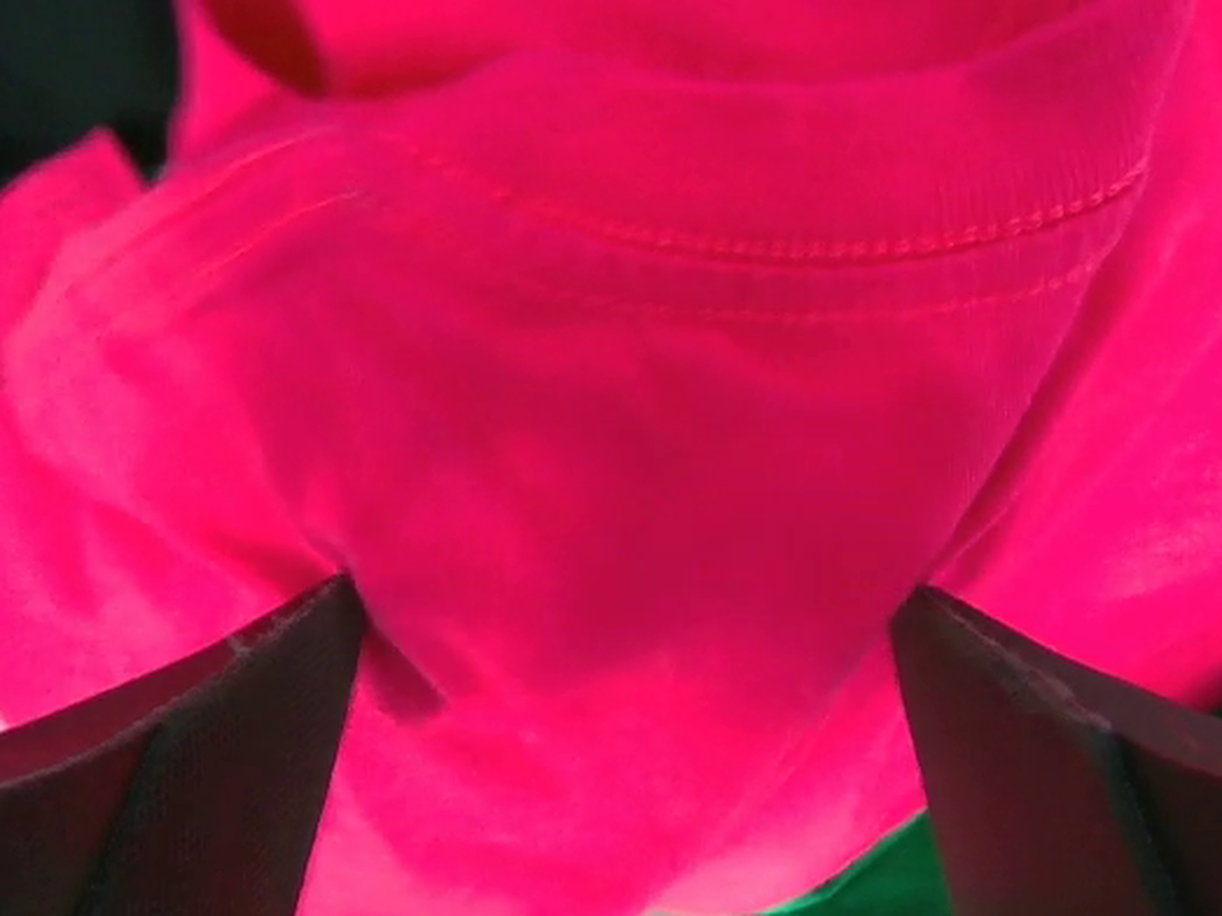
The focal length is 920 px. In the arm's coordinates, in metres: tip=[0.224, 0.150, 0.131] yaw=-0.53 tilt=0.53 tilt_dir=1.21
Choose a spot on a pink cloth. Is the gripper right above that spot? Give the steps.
Pink cloth: pixel (662, 297)
Going straight down, the gripper lands at: (635, 603)
Offset right in the picture ≈ 0.004 m
Offset up in the picture ≈ 0.049 m
Picture right, in the arm's axes = (cos(yaw), sin(yaw)) = (cos(-0.53), sin(-0.53)) = (0.863, -0.506)
Picture up, in the arm's axes = (-sin(yaw), cos(yaw)) = (0.506, 0.863)
Move = offset right × picture right + offset up × picture up = 0.004 × (0.863, -0.506) + 0.049 × (0.506, 0.863) = (0.028, 0.040) m
New position = tip + move = (0.224, 0.150) + (0.028, 0.040) = (0.252, 0.190) m
Distance to move = √(0.028² + 0.040²) = 0.049 m
Lined up (within 0.02 m)? 0.049 ≥ 0.02, so no
